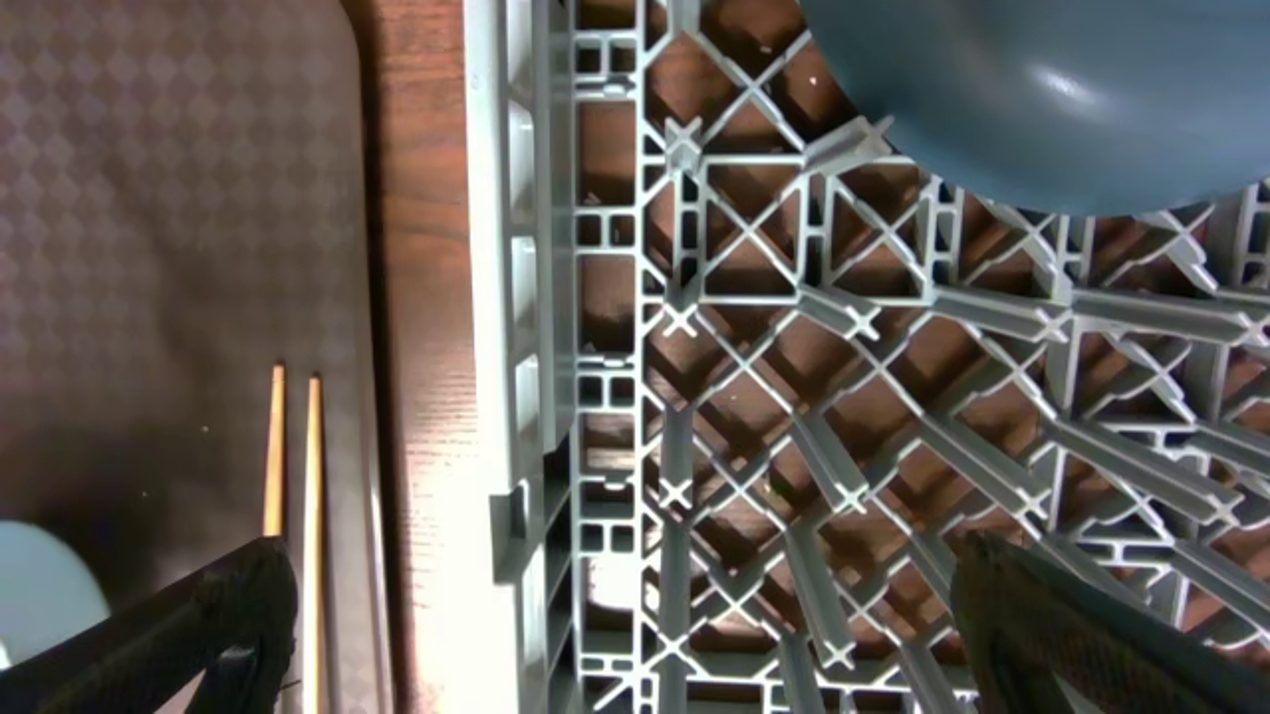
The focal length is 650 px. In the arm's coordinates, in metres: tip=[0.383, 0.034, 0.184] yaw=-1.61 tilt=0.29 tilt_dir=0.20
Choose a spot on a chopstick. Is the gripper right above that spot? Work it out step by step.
Chopstick: at (314, 467)
Going straight down, the gripper lands at: (663, 368)
Gap right in the picture ≈ -0.162 m
Gap up in the picture ≈ -0.049 m
Picture right, in the arm's axes = (cos(yaw), sin(yaw)) = (cos(-1.61), sin(-1.61)) = (-0.039, -0.999)
Picture up, in the arm's axes = (-sin(yaw), cos(yaw)) = (0.999, -0.039)
Move = gap right · picture right + gap up · picture up = -0.162 · (-0.039, -0.999) + (-0.049) · (0.999, -0.039) = (-0.043, 0.164) m
Goal = tip + move = (0.383, 0.034) + (-0.043, 0.164) = (0.340, 0.198) m
Distance to move = √((-0.043)² + 0.164²) = 0.170 m
Lined up (within 0.02 m)? 0.170 ≥ 0.02, so no
